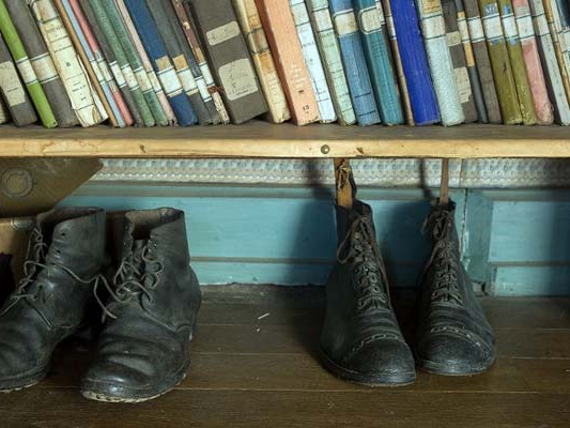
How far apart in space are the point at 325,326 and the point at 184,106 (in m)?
0.45

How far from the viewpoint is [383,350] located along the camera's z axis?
4.34 feet

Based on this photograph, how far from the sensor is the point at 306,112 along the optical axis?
1316 mm

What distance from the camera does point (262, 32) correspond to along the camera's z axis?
51.0 inches

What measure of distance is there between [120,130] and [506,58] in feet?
1.98

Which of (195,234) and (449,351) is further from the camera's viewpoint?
(195,234)

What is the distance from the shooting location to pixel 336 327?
1.42 meters

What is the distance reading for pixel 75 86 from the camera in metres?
1.30

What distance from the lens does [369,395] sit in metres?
1.32

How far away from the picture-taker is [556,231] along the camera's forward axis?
1.67 metres

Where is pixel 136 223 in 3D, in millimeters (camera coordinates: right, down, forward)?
(-259, 16, 1475)

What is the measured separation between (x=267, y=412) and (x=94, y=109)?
535 millimetres

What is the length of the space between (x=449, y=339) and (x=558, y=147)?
36 centimetres

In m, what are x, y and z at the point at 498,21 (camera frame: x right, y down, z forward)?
(0.33, -0.29, 1.29)

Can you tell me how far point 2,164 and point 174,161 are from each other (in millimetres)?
322

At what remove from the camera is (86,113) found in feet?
4.29

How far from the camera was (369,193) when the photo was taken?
1.69 meters

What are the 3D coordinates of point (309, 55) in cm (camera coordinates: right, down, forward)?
(4, -24, 130)

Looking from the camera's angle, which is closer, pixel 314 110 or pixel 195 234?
pixel 314 110

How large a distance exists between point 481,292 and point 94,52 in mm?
912
